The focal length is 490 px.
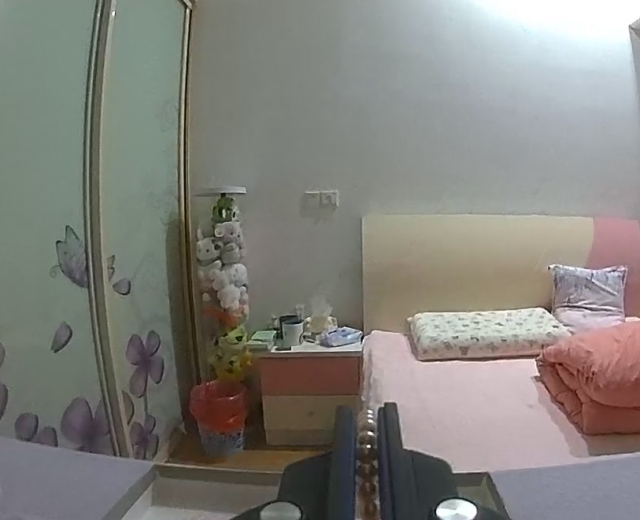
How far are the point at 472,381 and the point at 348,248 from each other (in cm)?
95.9

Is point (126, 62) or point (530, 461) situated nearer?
point (530, 461)

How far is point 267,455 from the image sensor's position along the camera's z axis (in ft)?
6.385

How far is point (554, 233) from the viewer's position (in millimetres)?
2120

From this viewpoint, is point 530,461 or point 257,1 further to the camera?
point 257,1

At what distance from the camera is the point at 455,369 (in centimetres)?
167.1

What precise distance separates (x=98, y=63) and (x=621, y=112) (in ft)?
7.960

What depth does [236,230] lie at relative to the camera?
2.171 metres

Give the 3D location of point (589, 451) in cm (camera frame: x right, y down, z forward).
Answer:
(64.9, 45.8, 97.6)

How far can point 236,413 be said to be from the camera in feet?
6.450

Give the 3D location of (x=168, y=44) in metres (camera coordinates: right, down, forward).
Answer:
(-0.730, -1.023, 2.055)

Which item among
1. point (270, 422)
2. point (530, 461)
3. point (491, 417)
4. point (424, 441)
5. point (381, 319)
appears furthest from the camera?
point (381, 319)

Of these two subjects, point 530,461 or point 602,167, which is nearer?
point 530,461

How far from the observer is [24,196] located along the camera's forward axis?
1.155 m

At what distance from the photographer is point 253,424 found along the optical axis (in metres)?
2.131

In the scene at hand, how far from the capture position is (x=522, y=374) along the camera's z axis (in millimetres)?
1553

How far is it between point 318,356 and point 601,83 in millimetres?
1994

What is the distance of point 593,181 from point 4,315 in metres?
2.504

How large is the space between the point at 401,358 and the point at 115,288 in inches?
43.89

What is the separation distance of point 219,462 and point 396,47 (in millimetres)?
2091

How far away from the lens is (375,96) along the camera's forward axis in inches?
88.40

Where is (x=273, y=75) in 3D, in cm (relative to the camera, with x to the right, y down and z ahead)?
(-24.3, -91.8, 228.9)

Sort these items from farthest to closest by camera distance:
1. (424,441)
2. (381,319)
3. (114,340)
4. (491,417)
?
(381,319) → (114,340) → (491,417) → (424,441)
